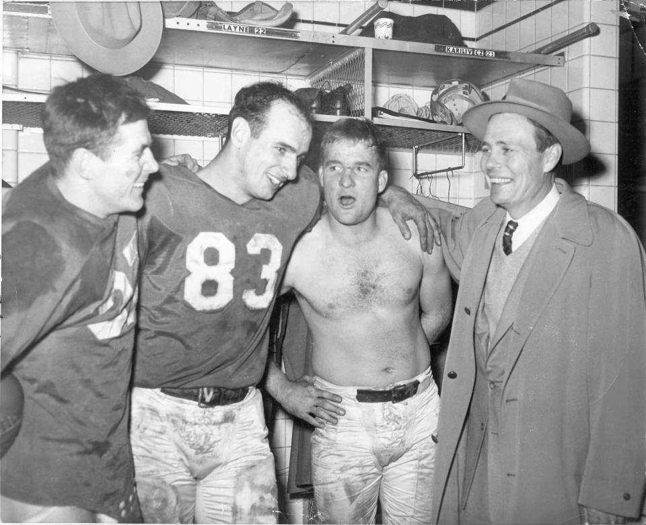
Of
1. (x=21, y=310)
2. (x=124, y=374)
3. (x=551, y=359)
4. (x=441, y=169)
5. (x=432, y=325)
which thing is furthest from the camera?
(x=441, y=169)

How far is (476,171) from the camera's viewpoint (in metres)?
3.81

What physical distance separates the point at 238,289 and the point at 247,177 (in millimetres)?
363

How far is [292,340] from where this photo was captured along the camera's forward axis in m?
2.73

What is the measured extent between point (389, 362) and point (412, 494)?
50cm

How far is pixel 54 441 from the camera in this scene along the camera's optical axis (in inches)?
59.4

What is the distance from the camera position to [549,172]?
7.07 feet

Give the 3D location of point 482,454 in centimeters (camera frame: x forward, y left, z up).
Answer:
(217, -57, -70)

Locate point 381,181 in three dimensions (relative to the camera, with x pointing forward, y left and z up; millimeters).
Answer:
(2396, -235, 325)

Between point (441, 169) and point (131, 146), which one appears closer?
point (131, 146)

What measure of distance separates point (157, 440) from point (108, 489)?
309 millimetres

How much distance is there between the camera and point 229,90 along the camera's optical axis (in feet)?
11.0

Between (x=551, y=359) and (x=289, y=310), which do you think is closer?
(x=551, y=359)

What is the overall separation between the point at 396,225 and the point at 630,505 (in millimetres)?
1257

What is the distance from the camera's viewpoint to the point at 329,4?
11.5 ft

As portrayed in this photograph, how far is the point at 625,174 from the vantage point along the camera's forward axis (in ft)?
10.6

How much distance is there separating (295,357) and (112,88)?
153 centimetres

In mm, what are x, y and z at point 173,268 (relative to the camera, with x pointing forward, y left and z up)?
(1860, 463, -19)

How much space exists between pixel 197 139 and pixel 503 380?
6.91 ft

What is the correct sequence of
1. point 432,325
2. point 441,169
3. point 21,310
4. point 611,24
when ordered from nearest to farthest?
point 21,310 → point 432,325 → point 611,24 → point 441,169

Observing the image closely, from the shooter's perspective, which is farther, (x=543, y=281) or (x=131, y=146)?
(x=543, y=281)

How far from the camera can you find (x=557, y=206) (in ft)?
6.88

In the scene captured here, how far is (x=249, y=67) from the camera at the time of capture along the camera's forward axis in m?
3.29
